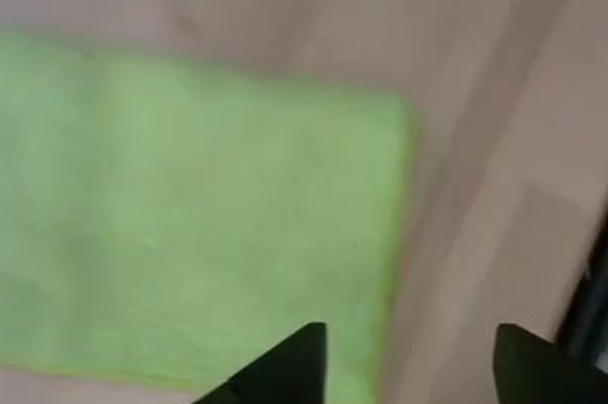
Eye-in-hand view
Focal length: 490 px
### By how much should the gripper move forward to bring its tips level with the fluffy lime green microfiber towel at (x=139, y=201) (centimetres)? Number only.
13.8

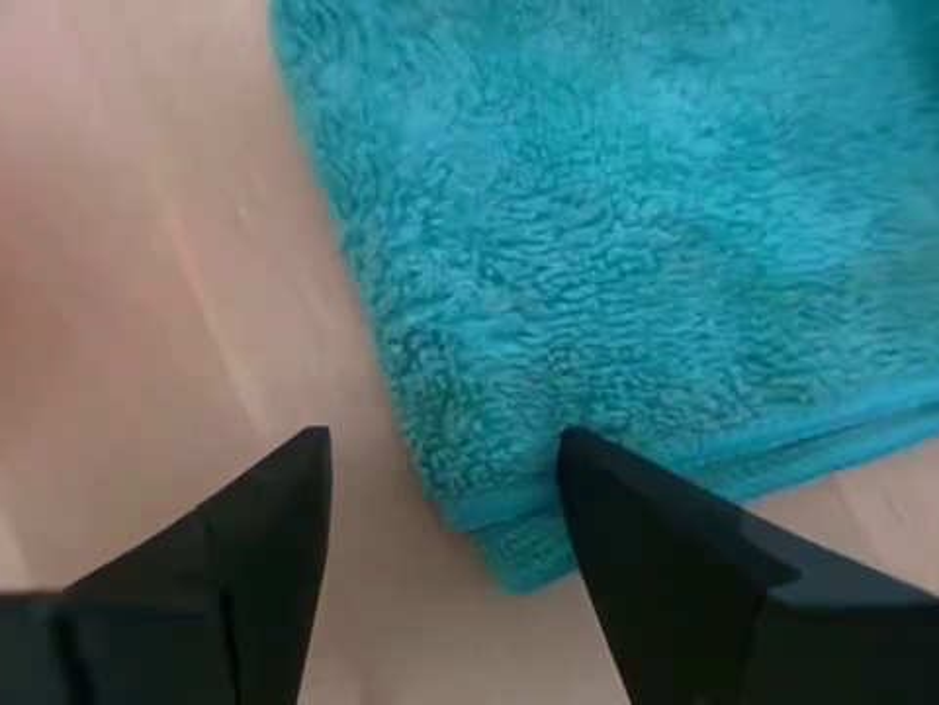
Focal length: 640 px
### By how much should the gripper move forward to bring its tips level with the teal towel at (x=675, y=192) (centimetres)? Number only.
2.8

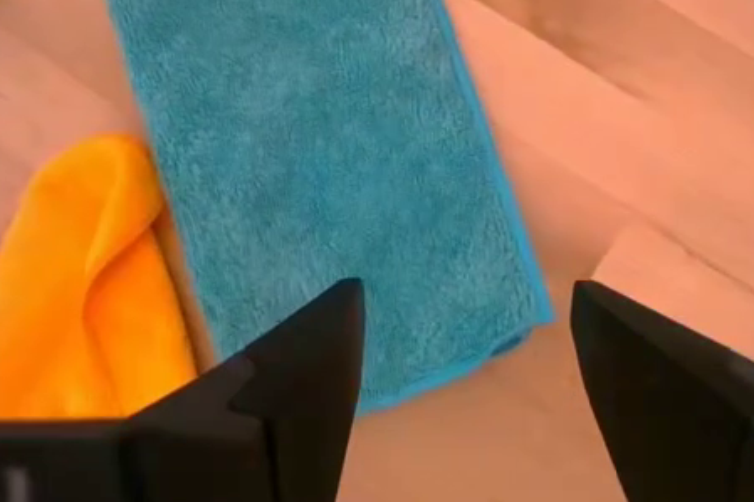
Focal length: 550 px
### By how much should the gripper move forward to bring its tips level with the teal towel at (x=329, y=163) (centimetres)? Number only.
15.3

